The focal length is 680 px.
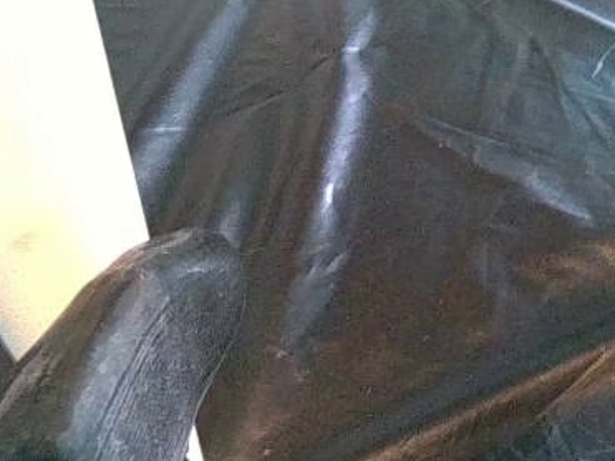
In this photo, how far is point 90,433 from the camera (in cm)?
6.3

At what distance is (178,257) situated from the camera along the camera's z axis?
86 mm

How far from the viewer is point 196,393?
9.0 centimetres

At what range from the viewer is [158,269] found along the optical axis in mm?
81

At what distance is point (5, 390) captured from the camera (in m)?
0.066

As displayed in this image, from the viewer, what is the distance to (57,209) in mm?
102

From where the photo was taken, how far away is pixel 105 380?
66 mm

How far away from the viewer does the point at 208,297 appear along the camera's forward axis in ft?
0.298

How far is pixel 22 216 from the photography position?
100 millimetres
